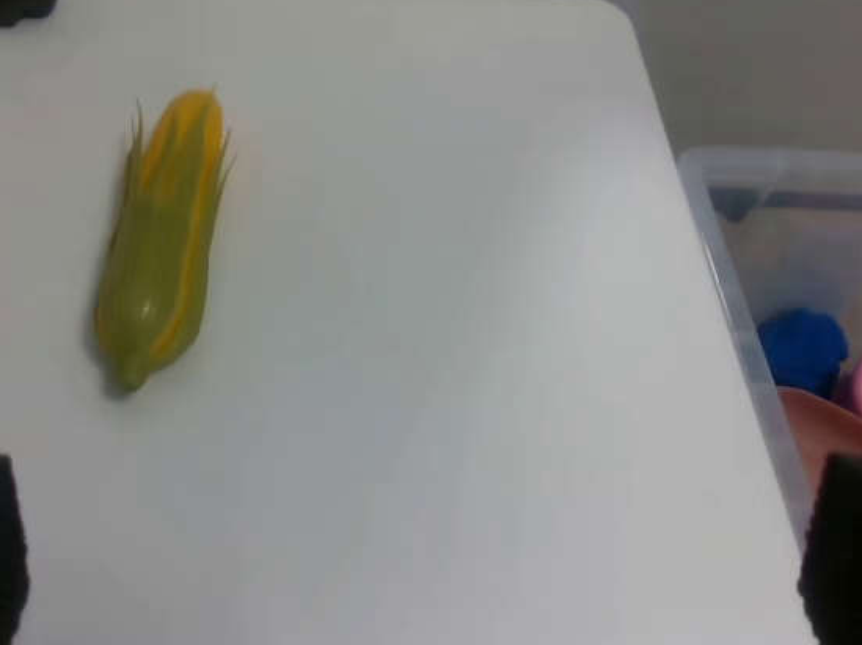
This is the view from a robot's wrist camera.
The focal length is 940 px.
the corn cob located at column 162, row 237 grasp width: 0.048 m
